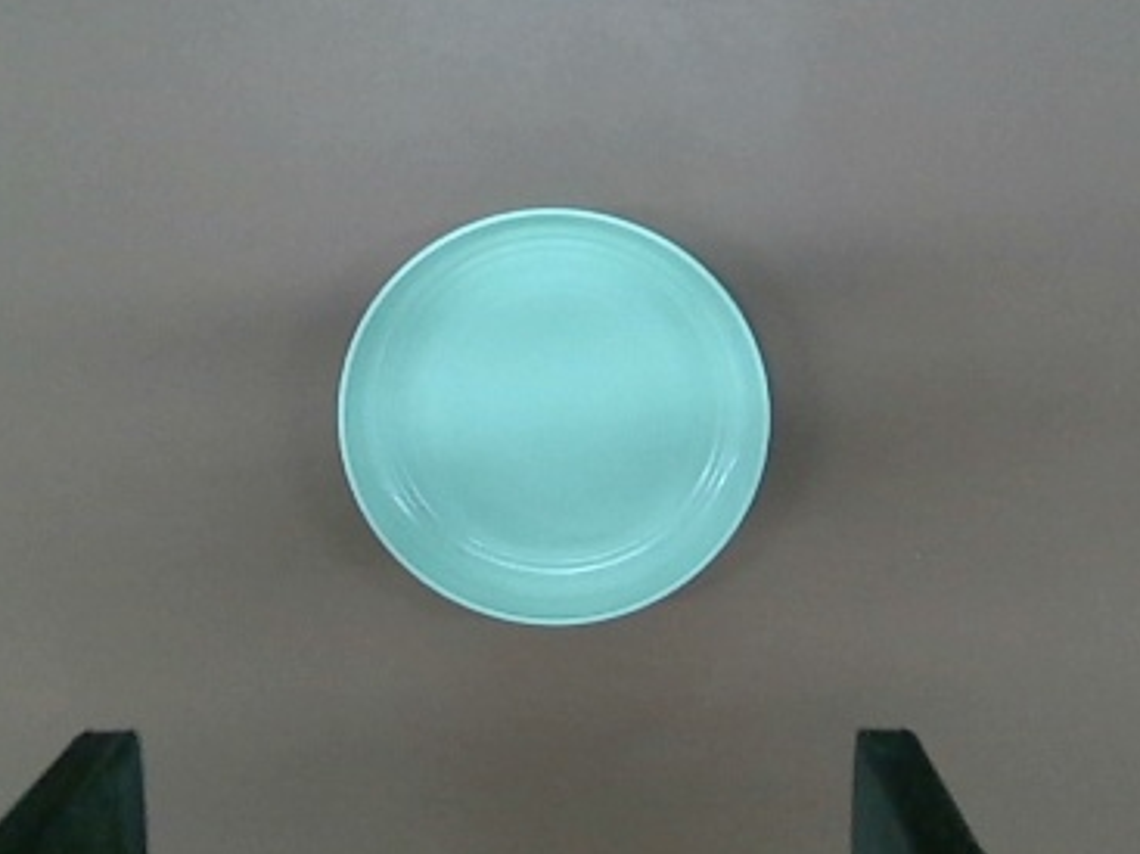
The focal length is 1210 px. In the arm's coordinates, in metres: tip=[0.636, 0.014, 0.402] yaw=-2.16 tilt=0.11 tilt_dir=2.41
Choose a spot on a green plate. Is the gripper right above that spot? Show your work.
Green plate: pixel (551, 383)
Going straight down, the gripper lands at: (568, 269)
Gap right in the picture ≈ -0.009 m
Gap up in the picture ≈ -0.055 m
Picture right, in the arm's axes = (cos(yaw), sin(yaw)) = (cos(-2.16), sin(-2.16)) = (-0.556, -0.831)
Picture up, in the arm's axes = (-sin(yaw), cos(yaw)) = (0.831, -0.556)
Move = gap right × picture right + gap up × picture up = -0.009 × (-0.556, -0.831) + (-0.055) × (0.831, -0.556) = (-0.041, 0.038) m
Goal = tip + move = (0.636, 0.014) + (-0.041, 0.038) = (0.595, 0.052) m
Length of the move = √((-0.041)² + 0.038²) = 0.056 m
Lined up (within 0.02 m)? 0.056 ≥ 0.02, so no
